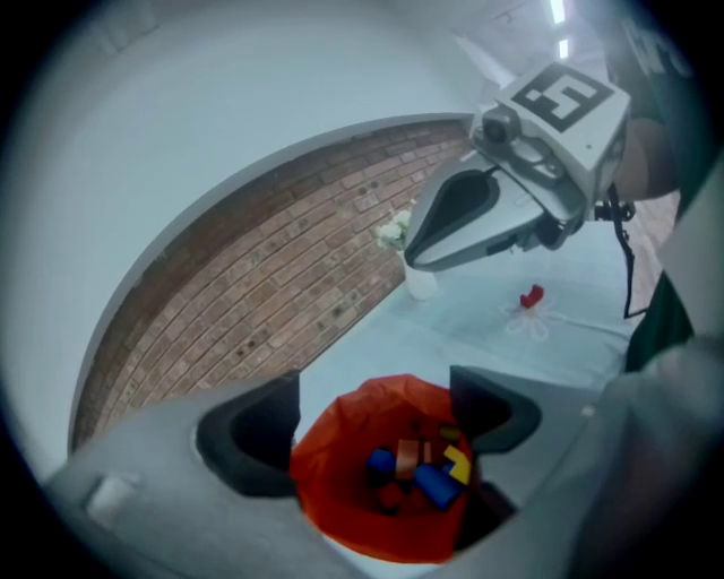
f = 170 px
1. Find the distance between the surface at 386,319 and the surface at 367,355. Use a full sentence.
Taking depth into account, the surface at 386,319 and the surface at 367,355 are 0.162 metres apart.
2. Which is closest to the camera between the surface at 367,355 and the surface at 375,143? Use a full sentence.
Comparing how far the surface at 367,355 and the surface at 375,143 are from the camera, the nearer is the surface at 367,355.
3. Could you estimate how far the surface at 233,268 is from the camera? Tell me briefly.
The surface at 233,268 sits 0.511 metres from the camera.
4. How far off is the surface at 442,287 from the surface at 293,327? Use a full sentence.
Going straight from the surface at 293,327 to the surface at 442,287 covers 0.594 metres.
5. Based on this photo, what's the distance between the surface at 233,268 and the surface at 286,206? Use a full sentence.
Taking depth into account, the surface at 233,268 and the surface at 286,206 are 0.296 metres apart.
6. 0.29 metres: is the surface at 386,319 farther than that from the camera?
Yes.
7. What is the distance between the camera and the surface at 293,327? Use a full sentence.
Relative to the camera, the surface at 293,327 sits at a depth of 0.633 metres.
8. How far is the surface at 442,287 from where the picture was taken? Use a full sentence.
Seen from the camera, the surface at 442,287 lies at a depth of 0.605 metres.
